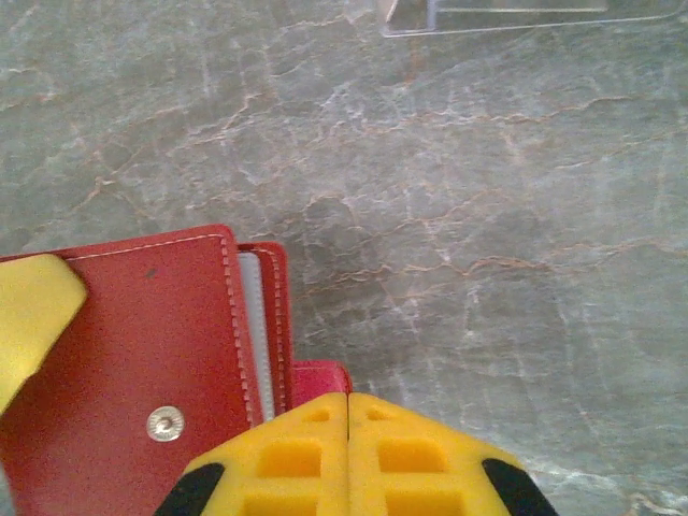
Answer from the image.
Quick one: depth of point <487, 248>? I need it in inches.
Measured from the camera, point <487, 248> is 6.4in away.

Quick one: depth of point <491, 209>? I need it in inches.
Measured from the camera, point <491, 209> is 6.3in away.

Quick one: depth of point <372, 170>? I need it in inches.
Measured from the camera, point <372, 170> is 7.0in away.

